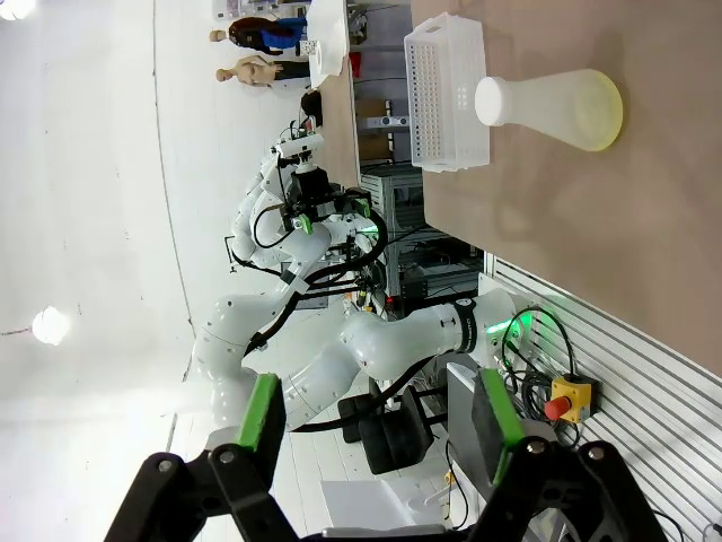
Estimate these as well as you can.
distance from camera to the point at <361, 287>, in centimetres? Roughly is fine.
It's 233 centimetres away.
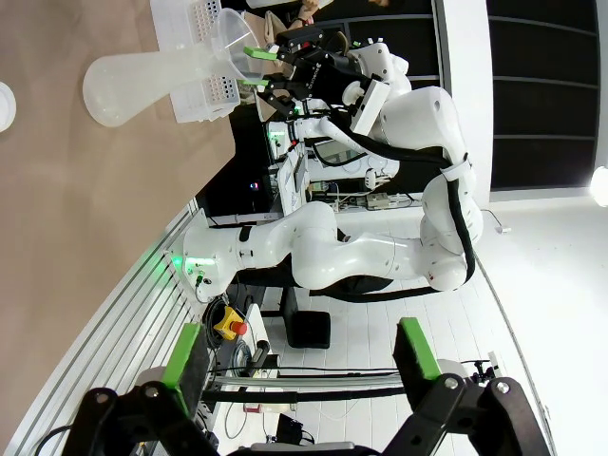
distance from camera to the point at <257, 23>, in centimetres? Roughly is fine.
It's 161 centimetres away.
